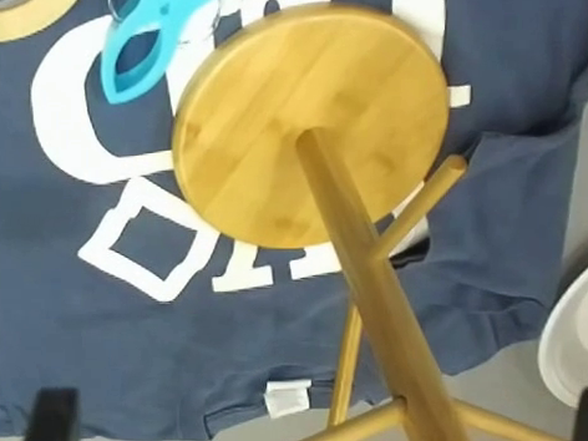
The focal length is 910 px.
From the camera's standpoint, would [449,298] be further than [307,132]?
Yes

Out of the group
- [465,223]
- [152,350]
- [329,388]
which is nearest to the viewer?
[465,223]

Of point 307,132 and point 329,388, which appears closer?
point 307,132

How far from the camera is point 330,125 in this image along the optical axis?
1.825 feet

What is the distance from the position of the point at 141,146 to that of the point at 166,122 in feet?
0.071

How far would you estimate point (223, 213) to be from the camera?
58.1cm

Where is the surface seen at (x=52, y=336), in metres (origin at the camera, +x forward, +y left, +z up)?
(0.639, 0.174, -0.084)

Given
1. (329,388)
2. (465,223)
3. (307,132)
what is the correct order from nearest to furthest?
1. (307,132)
2. (465,223)
3. (329,388)

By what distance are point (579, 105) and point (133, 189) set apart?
0.876ft

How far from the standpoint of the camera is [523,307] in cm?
68.8

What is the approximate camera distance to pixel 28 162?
54.4 cm

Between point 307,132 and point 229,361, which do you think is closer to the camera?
point 307,132

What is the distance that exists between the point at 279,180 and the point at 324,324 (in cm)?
16.0

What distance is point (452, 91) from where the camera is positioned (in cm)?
56.8

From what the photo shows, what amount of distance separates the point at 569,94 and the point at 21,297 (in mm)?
367

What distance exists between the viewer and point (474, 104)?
0.574 meters

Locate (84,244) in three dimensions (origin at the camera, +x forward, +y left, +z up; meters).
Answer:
(0.594, 0.139, -0.016)

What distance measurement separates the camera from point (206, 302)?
25.71 inches

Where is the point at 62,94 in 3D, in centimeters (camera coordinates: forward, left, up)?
(52.0, 13.3, 7.3)

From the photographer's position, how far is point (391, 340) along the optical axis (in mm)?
375

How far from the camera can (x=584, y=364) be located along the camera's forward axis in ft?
2.369

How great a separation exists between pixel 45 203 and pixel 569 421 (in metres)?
0.520
